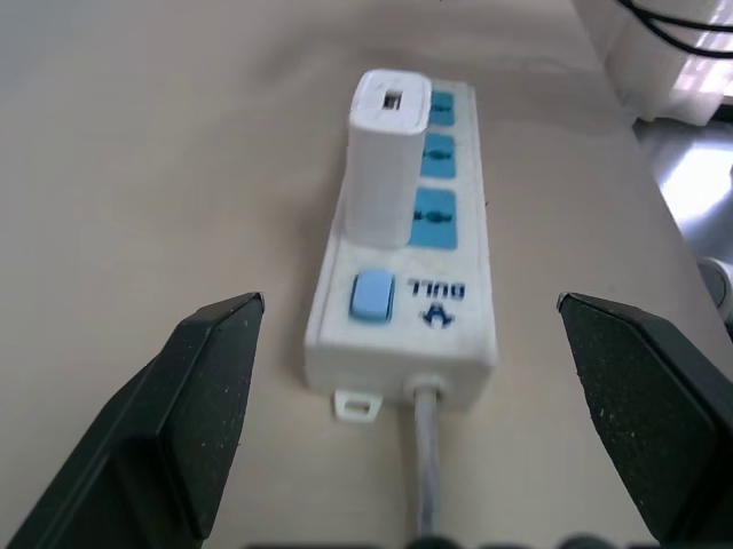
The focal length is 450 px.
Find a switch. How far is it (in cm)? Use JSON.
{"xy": [369, 294], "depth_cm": 13.3}
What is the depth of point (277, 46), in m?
0.295
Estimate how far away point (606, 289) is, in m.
0.180
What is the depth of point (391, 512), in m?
0.123
